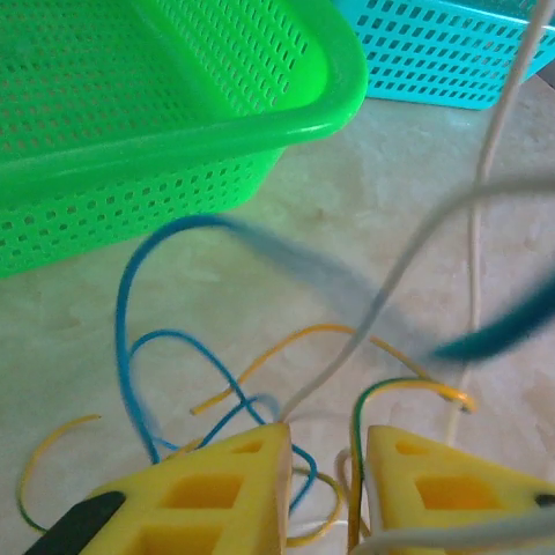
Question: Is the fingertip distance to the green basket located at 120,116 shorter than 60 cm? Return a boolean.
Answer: True

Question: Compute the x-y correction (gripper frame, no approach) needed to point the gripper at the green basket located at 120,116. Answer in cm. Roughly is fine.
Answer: The sideways and vertical offset from the gripper's axis to the green basket located at 120,116 is 13 cm left and 4 cm up.

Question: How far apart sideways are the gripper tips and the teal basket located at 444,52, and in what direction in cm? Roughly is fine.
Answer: The TCP must translate sideways to align with the teal basket located at 444,52, by 8 cm right.

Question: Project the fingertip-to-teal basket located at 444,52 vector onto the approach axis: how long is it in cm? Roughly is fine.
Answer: The teal basket located at 444,52 lies ahead of the gripper tips, along the gripper axis, by 30 cm.

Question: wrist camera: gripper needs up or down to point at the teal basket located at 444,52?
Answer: For the jaws to point directly at the teal basket located at 444,52, the camera frame direction is up.

